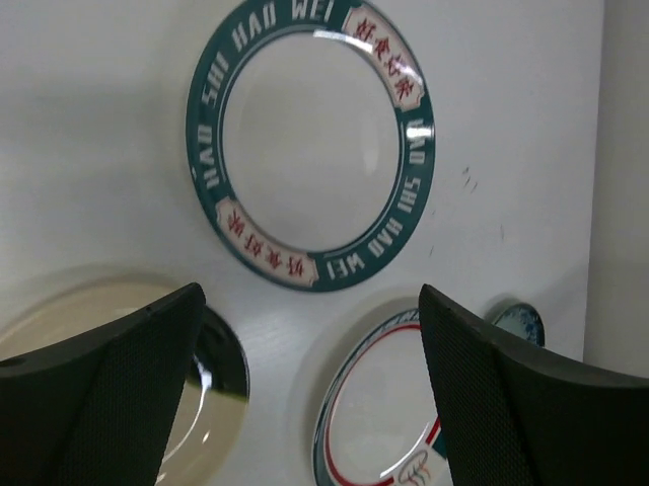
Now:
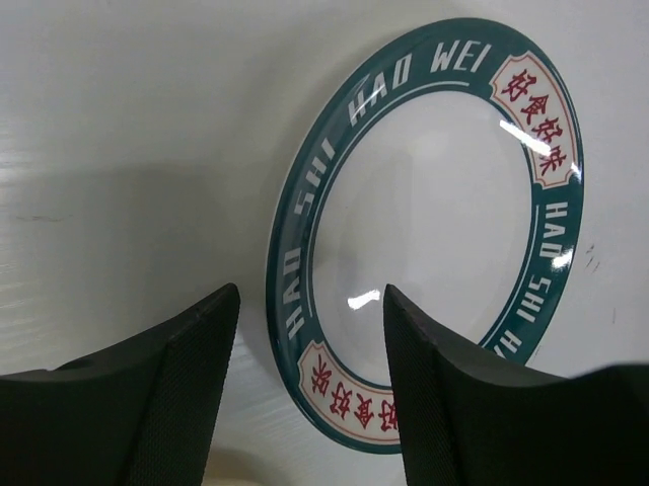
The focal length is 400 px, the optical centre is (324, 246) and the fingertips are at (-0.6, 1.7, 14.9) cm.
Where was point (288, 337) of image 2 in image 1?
[206, 186]
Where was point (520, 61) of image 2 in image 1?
[360, 11]
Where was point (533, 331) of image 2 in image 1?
[411, 219]
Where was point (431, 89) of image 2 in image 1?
[297, 31]
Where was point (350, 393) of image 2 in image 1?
[261, 243]
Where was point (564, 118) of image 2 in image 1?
[405, 56]
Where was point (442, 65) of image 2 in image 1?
[301, 13]
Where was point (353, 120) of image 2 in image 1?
[238, 46]
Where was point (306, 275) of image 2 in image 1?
[218, 151]
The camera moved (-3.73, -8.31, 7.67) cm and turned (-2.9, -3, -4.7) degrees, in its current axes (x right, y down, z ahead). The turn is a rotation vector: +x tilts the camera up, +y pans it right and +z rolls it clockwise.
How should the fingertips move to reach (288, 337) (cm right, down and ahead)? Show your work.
Same point in image 1: (206, 186)
Lens distortion: small
Without the rotation = (206, 186) rotated by (2.9, 3, 4.7) degrees = (234, 157)
Disparity in y = 157 - 337 = -180 px
Pixels from centre = 157 - 246 = -89 px
Depth = (focal length * move down - pixels from centre * move ahead) / disparity = (400 * (-8.31) - (-89) * 7.67) / (-180) = (-3324 - (-682.63)) / (-180) = -2641.37 / (-180) = 14.7 cm
Right of the camera = (x - centre x) * depth / focal length = (288 - 324) * 14.7 / 400 = -1.3 cm
Down from the camera = (y - centre y) * depth / focal length = (337 - 246) * 14.7 / 400 = 3.3 cm
From the fingertips = (right, down, depth) - fingertips = (-1.3, 3.3, 14.7) - (-0.6, 1.7, 14.9) = (-0.7, 1.6, -0.2) cm
Between the fingers? yes
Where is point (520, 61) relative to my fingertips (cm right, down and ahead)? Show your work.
Same point in image 1: (360, 11)
Lens distortion: small
Without the rotation = (360, 11) rotated by (2.9, 3, 4.7) degrees = (404, -14)
Disparity in x = 404 - 520 = -116 px
Pixels from centre = 404 - 324 = 80 px
Depth = (focal length * move right - pixels from centre * move ahead) / disparity = (400 * (-3.73) - 80 * 7.67) / (-116) = (-1492 - 613.6) / (-116) = -2105.6 / (-116) = 18.2 cm
Right of the camera ≈ 9.0 cm
Down from the camera ≈ -8.5 cm
From the fingertips = (right, down, depth) - fingertips = (9.0, -8.5, 18.2) - (-0.6, 1.7, 14.9) = (9.6, -10.2, 3.3) cm
Between the fingers? no
